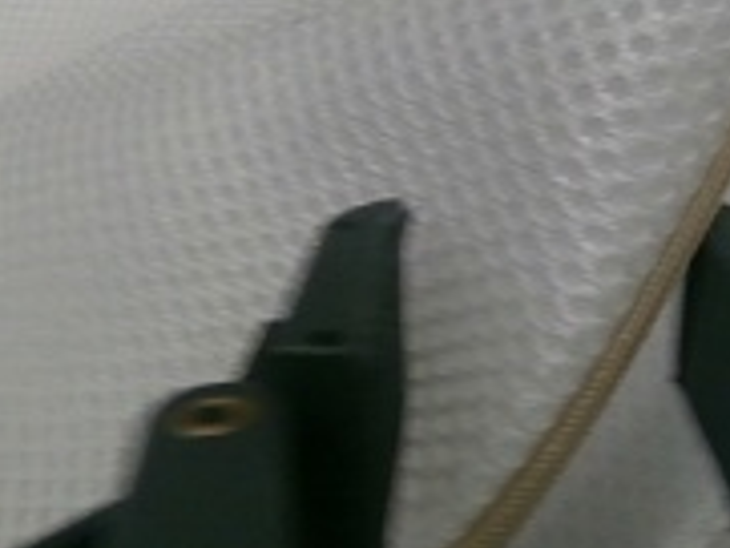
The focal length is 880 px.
Between pixel (647, 195) and pixel (14, 501), the lens is nearest to pixel (647, 195).
From the lens, the tan hem near (611, 360) is about 3.5 inches away.
The estimated depth of pixel (582, 380) from the camera is 3.5 inches.
The distance from the camera to pixel (675, 18) is 3.5 inches.
The distance between the lens and pixel (244, 151) is 5.7 inches.
Pixel (365, 267) is at a depth of 3.3 inches.
Looking through the camera, pixel (703, 134) is about 3.4 inches away.
